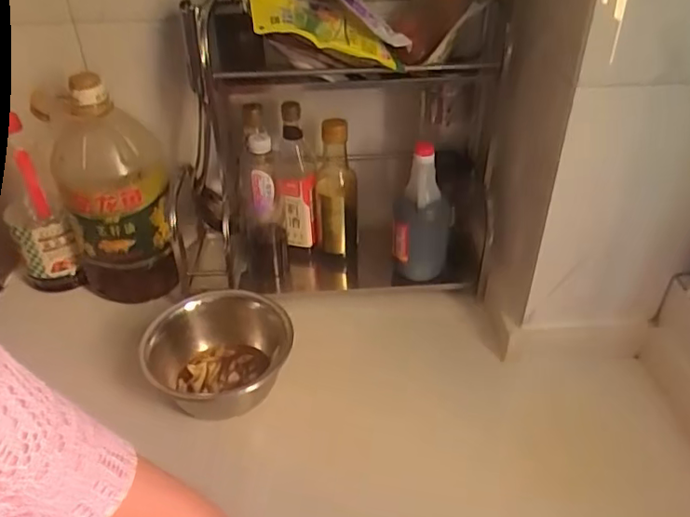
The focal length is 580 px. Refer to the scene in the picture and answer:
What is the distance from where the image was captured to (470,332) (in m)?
0.880

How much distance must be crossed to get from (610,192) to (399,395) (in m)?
0.410

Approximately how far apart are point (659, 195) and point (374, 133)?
41.4 cm

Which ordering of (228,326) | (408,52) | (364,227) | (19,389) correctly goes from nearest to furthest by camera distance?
(19,389)
(408,52)
(228,326)
(364,227)

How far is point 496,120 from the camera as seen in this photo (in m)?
0.848

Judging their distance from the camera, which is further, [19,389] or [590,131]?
[590,131]

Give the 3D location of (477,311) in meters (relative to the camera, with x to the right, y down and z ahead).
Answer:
(0.204, 0.081, 0.896)

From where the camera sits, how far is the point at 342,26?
0.718 meters

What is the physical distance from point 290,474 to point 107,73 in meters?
0.645

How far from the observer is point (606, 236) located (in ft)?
2.472

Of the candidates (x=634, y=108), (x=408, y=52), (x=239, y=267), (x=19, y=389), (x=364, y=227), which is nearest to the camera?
(x=19, y=389)

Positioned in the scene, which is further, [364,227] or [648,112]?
[364,227]

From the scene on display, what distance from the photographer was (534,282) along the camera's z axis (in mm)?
784

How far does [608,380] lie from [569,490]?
15.9 cm

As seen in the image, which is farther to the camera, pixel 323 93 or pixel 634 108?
pixel 323 93

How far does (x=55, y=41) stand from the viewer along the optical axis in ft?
2.634

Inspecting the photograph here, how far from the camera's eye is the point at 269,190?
84.8 centimetres

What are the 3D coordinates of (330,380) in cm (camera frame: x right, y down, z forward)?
(-2.3, 18.7, 88.7)

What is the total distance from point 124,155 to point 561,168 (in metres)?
0.570

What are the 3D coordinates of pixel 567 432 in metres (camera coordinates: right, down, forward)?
(0.308, 0.242, 0.804)

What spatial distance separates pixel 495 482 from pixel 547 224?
36.3 centimetres

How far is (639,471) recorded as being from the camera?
0.756m

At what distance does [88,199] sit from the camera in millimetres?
804
